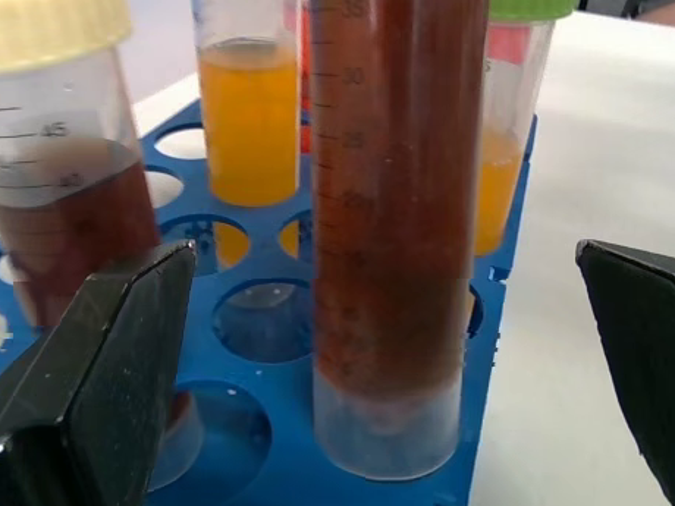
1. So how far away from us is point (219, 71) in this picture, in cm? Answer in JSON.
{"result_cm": 15.5}
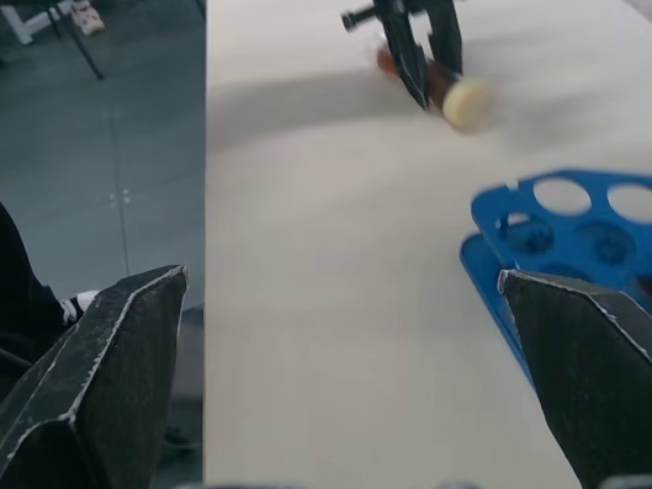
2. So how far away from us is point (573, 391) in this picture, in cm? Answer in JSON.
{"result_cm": 8.0}
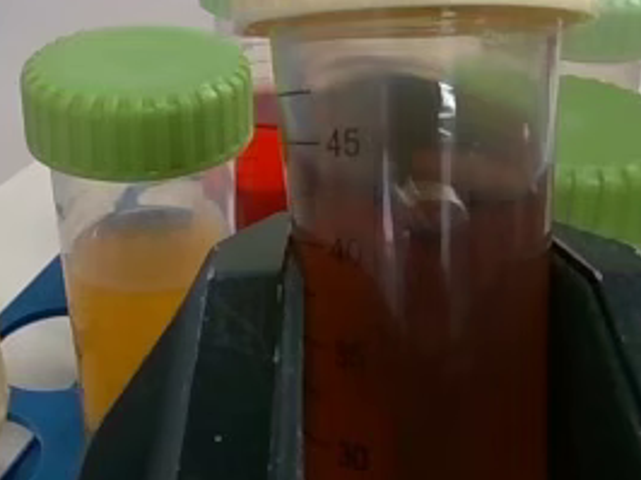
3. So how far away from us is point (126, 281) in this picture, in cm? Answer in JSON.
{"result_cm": 15.2}
